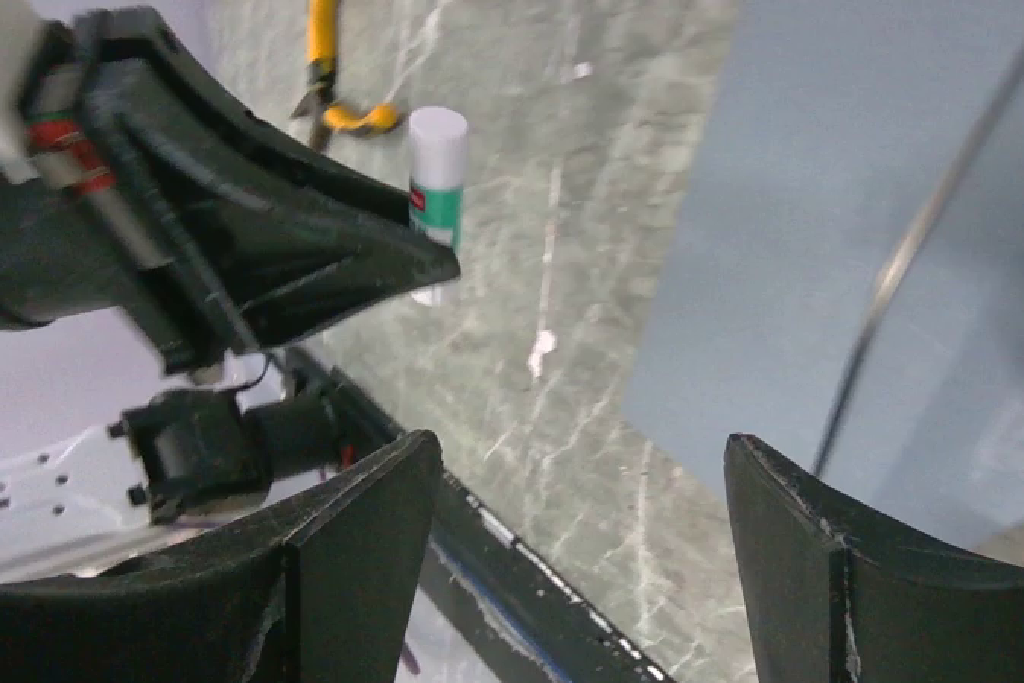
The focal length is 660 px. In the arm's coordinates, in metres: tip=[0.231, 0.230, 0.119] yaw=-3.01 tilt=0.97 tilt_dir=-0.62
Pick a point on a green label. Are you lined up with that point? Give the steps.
Green label: pixel (432, 204)
Where the gripper would land, going straight down: (831, 359)
Error right in the picture ≈ -0.122 m
Error up in the picture ≈ 0.049 m
Picture right, in the arm's axes = (cos(yaw), sin(yaw)) = (cos(-3.01), sin(-3.01)) = (-0.991, -0.131)
Picture up, in the arm's axes = (-sin(yaw), cos(yaw)) = (0.131, -0.991)
Move = error right × picture right + error up × picture up = -0.122 × (-0.991, -0.131) + 0.049 × (0.131, -0.991) = (0.127, -0.033) m
Goal = tip + move = (0.231, 0.230) + (0.127, -0.033) = (0.358, 0.197) m
Distance to move = √(0.127² + (-0.033)²) = 0.131 m
Lined up (within 0.02 m)? 0.131 ≥ 0.02, so no
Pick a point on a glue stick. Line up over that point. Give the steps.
Glue stick: pixel (437, 125)
Where the gripper would land, going straight down: (831, 359)
Error right in the picture ≈ -0.111 m
Error up in the picture ≈ 0.076 m
Picture right, in the arm's axes = (cos(yaw), sin(yaw)) = (cos(-3.01), sin(-3.01)) = (-0.991, -0.131)
Picture up, in the arm's axes = (-sin(yaw), cos(yaw)) = (0.131, -0.991)
Move = error right × picture right + error up × picture up = -0.111 × (-0.991, -0.131) + 0.076 × (0.131, -0.991) = (0.120, -0.061) m
Goal = tip + move = (0.231, 0.230) + (0.120, -0.061) = (0.351, 0.169) m
Distance to move = √(0.120² + (-0.061)²) = 0.135 m
Lined up to begin with (within 0.02 m)? 0.135 ≥ 0.02, so no
